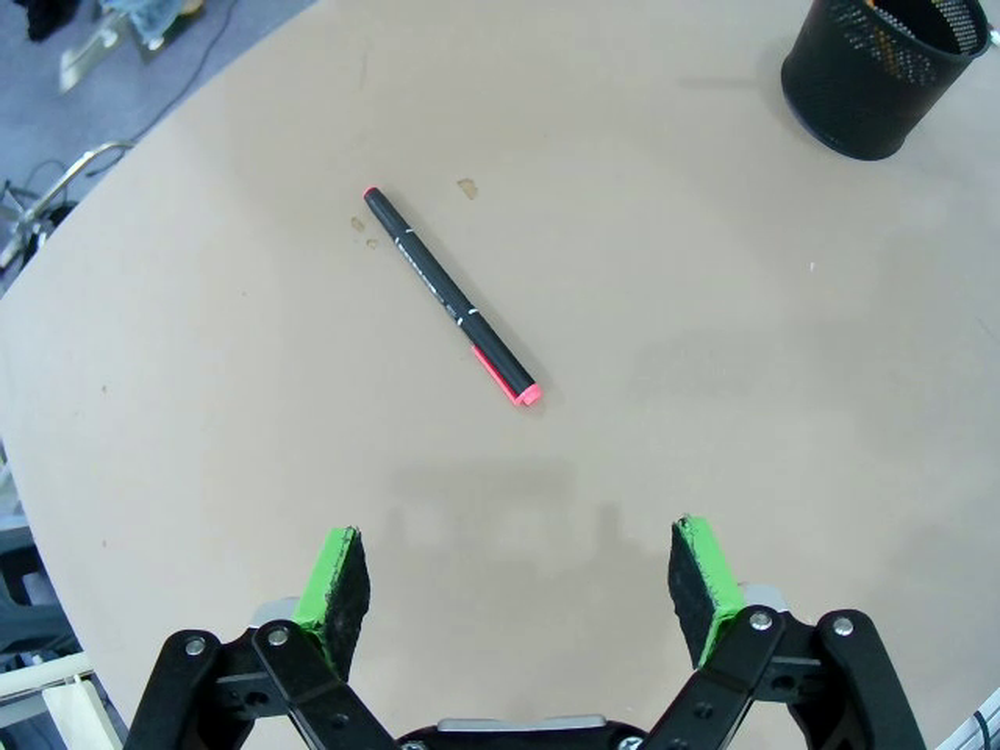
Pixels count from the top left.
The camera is 24.8 cm above the work surface.
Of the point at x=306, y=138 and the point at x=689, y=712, the point at x=306, y=138 is lower.
